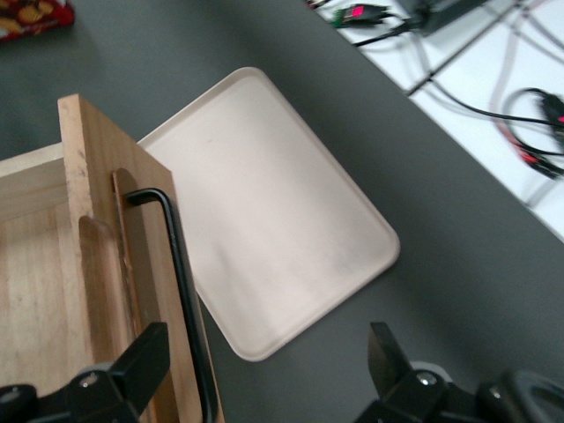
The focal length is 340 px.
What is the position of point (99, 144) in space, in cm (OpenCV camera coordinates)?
(-11.6, -4.2, 21.0)

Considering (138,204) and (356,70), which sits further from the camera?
(356,70)

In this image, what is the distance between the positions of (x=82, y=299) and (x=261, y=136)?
400mm

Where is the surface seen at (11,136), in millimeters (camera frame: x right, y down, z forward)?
(-478, -132, 586)

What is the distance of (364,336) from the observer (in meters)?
0.45

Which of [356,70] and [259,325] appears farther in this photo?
[356,70]

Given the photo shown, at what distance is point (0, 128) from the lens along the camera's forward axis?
1.943ft

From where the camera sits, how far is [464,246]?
1.484ft

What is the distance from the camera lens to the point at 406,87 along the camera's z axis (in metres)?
0.51

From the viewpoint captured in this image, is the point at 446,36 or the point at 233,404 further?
the point at 446,36

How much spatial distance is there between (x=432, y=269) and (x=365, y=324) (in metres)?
0.12

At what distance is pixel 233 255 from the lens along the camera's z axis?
49.5 cm

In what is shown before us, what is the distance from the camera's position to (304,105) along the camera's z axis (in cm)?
52.5

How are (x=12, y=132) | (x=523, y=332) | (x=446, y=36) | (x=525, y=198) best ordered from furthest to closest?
(x=12, y=132) → (x=446, y=36) → (x=525, y=198) → (x=523, y=332)

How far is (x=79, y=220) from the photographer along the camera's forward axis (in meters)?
0.18

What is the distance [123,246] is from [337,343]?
13.49 inches

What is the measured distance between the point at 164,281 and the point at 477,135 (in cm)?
46.2

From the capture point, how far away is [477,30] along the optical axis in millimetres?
510

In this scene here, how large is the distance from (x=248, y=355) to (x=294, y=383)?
7.3 centimetres

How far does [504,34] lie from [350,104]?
251mm

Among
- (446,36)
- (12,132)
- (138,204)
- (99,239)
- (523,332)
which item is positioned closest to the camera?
(99,239)

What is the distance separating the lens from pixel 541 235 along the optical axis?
0.44 m

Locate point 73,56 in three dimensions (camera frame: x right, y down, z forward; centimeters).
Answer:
(-38.0, -27.8, 60.2)
